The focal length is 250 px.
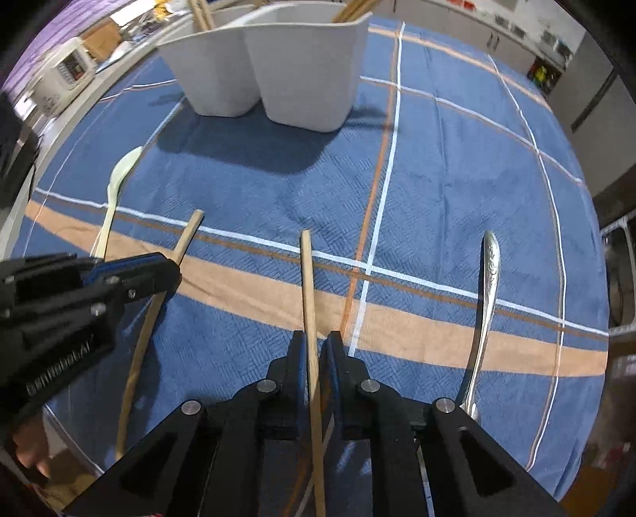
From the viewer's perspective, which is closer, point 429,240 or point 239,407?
point 239,407

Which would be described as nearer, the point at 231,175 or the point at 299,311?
the point at 299,311

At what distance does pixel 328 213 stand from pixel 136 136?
230mm

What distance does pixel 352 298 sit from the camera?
0.437 ft

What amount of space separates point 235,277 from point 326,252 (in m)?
0.055

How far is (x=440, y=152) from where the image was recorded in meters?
0.158

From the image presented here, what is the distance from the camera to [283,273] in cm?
13.8

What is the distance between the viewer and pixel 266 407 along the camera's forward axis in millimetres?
72

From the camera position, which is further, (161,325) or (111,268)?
(161,325)

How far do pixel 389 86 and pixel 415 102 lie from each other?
33 millimetres

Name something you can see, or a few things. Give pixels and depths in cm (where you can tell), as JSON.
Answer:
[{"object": "pale green spoon", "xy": [119, 179], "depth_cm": 15.6}, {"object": "rice cooker", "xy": [68, 76]}, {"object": "white two-compartment holder", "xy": [302, 68], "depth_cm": 10.6}, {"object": "metal spoon", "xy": [487, 286], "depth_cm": 12.9}]

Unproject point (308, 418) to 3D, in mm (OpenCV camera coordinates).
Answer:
(-3, 78, 117)

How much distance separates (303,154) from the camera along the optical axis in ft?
0.520

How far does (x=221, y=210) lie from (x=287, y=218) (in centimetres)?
4.6

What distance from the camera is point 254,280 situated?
137mm

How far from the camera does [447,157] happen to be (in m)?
0.157

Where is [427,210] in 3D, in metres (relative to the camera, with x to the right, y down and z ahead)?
(0.075, -0.043, 0.145)

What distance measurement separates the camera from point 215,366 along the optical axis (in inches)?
4.95
